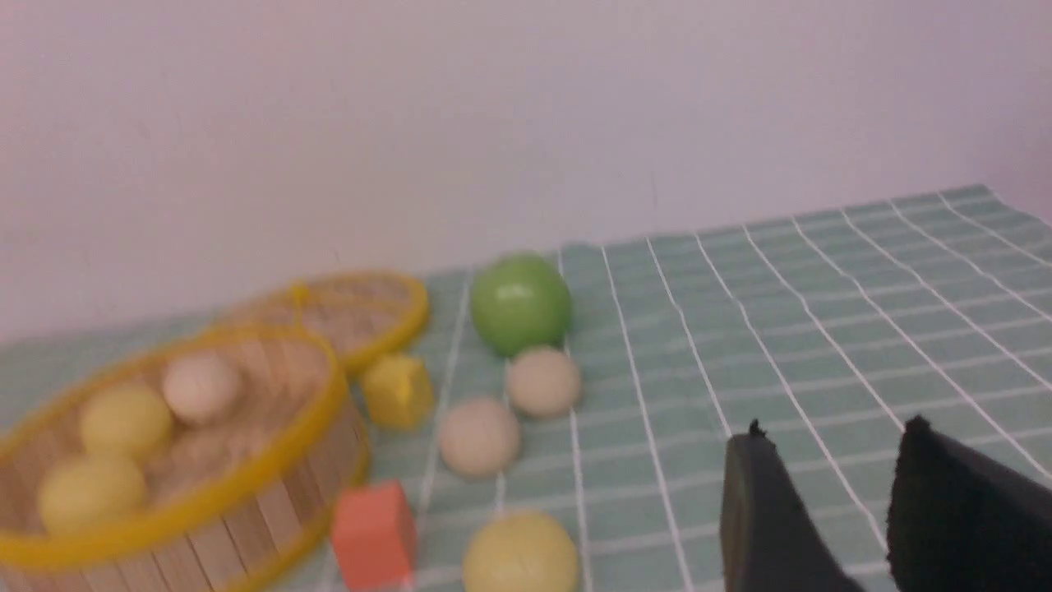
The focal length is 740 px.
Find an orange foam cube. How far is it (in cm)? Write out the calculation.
Location: (374, 527)
Edges: (333, 546), (415, 529)
Span in pixels = √((415 - 333)² + (546 - 529)²) = 84 px
True span ≈ 4.5 cm
Distance = focal length · true span / span in pixels = 740 · 4.5 / 84 = 39.6 cm
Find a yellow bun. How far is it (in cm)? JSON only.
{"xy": [93, 487], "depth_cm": 43.6}
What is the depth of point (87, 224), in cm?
80.5
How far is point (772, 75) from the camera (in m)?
0.704
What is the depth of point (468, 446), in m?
0.462
